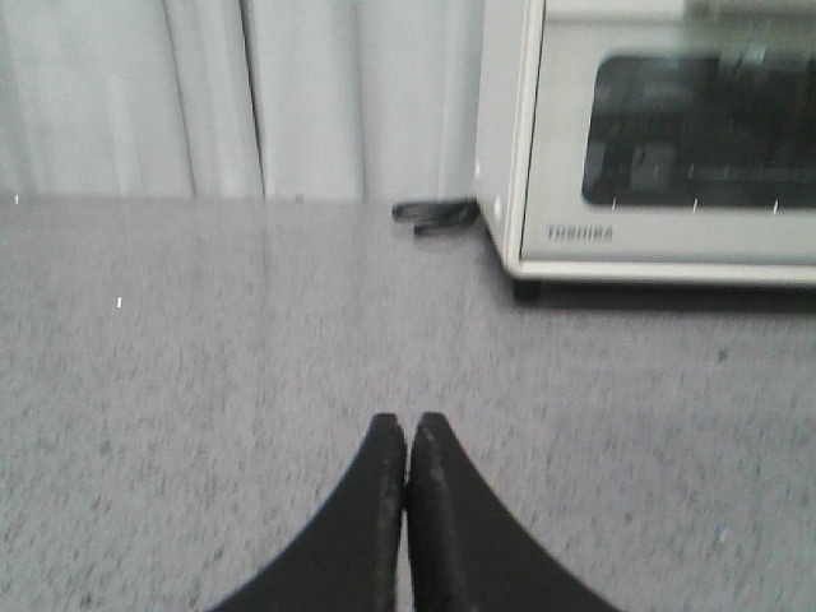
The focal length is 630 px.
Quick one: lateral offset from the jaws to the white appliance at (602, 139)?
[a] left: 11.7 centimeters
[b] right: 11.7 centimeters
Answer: b
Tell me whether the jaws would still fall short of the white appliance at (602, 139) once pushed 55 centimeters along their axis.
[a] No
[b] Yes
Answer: a
